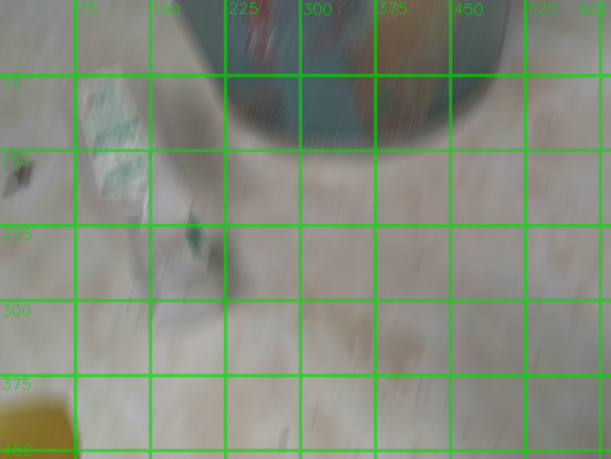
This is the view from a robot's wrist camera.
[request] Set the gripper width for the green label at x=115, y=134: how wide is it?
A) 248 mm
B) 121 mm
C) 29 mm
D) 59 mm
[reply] C
